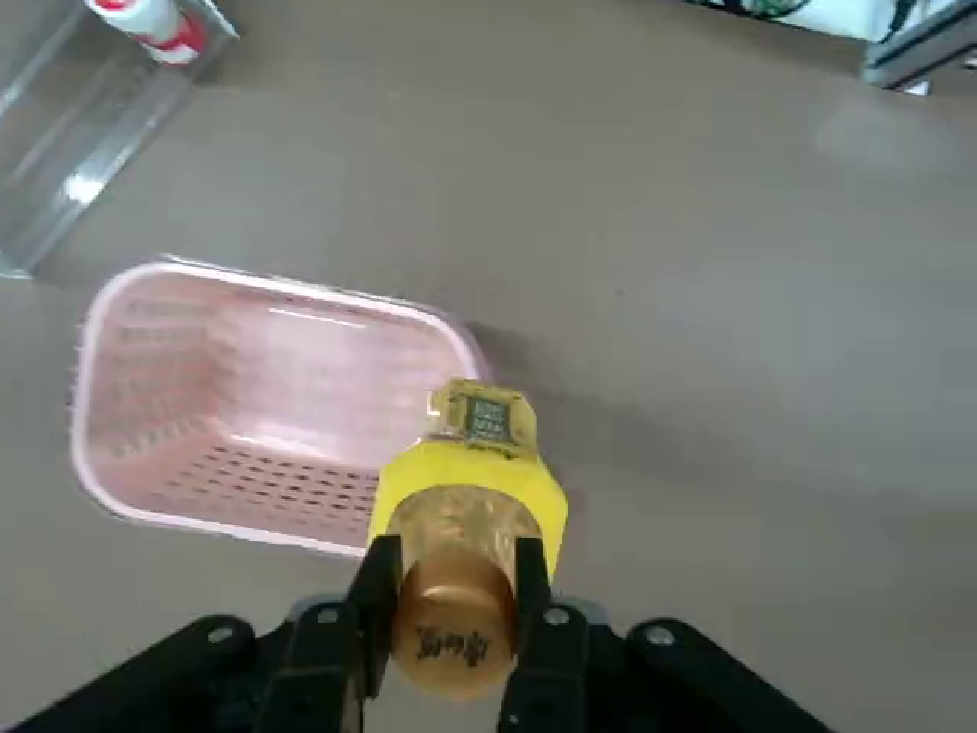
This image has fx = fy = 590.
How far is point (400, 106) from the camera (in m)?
0.58
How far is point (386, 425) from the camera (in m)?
0.60
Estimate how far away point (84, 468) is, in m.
0.43
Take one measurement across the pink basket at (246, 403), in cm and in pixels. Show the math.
Real size: about 19.5 cm
Edge pixels: (252, 539), (296, 283)
Apparent size = sqrt((296 - 252)^2 + (539 - 283)^2) = 260 px
